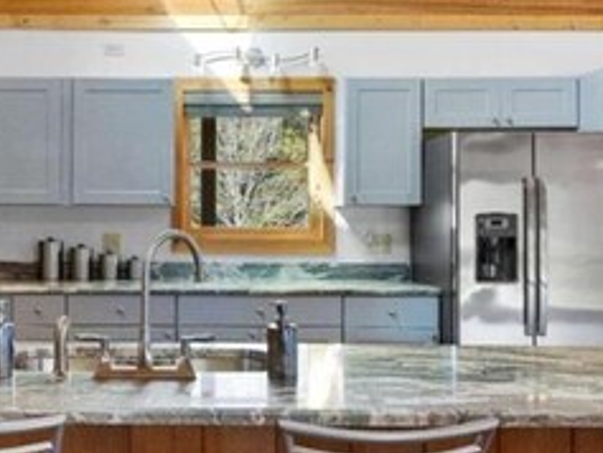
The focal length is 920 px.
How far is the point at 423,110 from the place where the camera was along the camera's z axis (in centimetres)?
536

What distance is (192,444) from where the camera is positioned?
2.20 meters

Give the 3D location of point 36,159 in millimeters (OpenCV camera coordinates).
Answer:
(-1499, -382, 5045)

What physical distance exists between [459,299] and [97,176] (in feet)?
6.71

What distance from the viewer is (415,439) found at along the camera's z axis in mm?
1804

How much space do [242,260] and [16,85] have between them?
1.69 meters

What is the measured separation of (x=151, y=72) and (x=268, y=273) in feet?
4.56

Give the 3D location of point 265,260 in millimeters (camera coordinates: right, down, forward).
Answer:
(-228, 204, 5560)

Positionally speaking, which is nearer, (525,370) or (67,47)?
(525,370)

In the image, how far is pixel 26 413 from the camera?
1.84 m

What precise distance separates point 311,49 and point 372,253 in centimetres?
127

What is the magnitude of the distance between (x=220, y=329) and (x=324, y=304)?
0.56m

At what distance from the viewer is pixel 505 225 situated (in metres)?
4.87

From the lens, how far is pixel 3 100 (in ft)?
16.5

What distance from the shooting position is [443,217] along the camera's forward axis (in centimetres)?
500

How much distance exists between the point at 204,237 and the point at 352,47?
1444mm

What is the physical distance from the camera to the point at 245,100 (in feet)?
18.0

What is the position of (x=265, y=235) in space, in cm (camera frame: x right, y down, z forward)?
(-23, 5, 558)

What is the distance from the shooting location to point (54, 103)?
5048mm

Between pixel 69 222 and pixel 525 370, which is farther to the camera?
pixel 69 222
